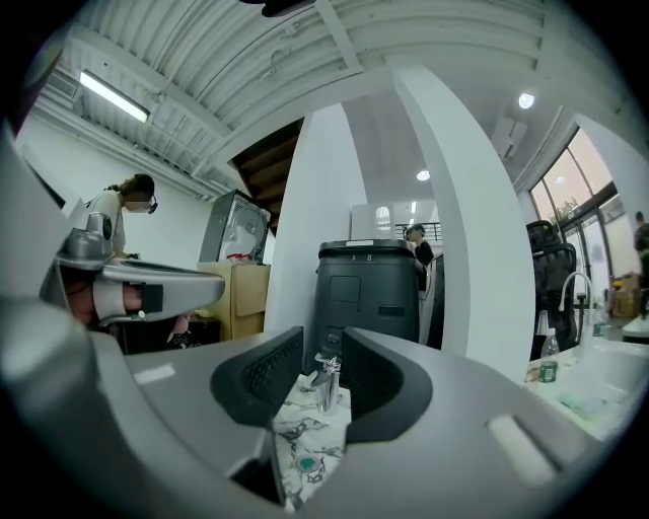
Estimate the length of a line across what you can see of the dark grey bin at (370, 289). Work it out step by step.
Physical size ≈ 52.6 cm
Edge pixels: (313, 304), (418, 301)
Size in the image = √((418 − 313)² + (304 − 301)²) = 105 px
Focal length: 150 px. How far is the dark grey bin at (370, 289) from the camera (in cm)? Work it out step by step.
Distance = focal length × physical size ÷ size in the image = 150 × 52.6 ÷ 105 = 75.1 cm
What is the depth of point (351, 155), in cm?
213.2
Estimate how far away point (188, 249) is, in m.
2.322
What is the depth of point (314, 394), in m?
0.350
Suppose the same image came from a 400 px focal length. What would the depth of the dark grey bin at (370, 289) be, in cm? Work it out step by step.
Distance = focal length × physical size ÷ size in the image = 400 × 52.6 ÷ 105 = 200.4 cm
